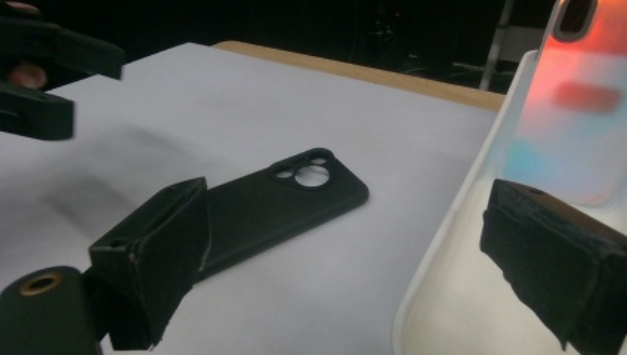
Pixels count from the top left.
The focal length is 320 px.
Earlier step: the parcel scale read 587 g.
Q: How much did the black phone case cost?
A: I can't tell its price from the photo.
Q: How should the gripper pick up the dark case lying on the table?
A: Grip it gently by its long edges.
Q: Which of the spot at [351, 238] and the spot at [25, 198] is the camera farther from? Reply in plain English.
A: The more distant is the spot at [25, 198].
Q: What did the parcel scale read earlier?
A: 587 g
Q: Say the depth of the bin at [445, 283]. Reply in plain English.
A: That's 20 centimetres.
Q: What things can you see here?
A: A black phone case, a colorful translucent phone case, a white tray, a white tabletop and dark gripper fingers.
